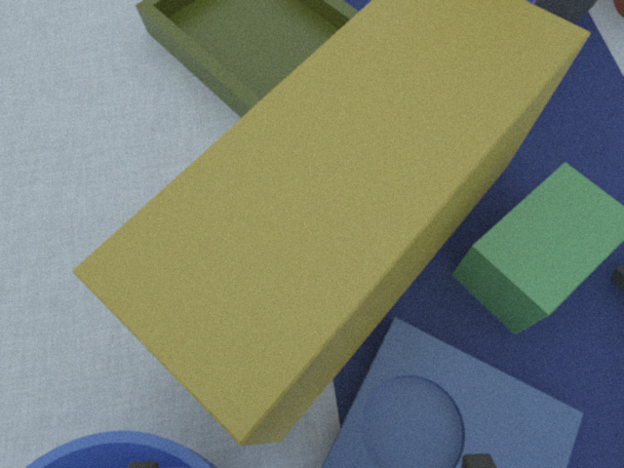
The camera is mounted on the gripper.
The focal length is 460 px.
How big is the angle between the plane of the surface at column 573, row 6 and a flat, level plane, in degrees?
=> ~90°.
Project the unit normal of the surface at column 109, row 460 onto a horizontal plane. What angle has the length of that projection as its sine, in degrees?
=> ~80°.
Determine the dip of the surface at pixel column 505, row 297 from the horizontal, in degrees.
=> ~90°.
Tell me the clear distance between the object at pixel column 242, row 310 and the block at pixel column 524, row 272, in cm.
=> ~1.3 cm.
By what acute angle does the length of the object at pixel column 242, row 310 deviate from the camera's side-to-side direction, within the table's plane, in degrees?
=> ~49°.
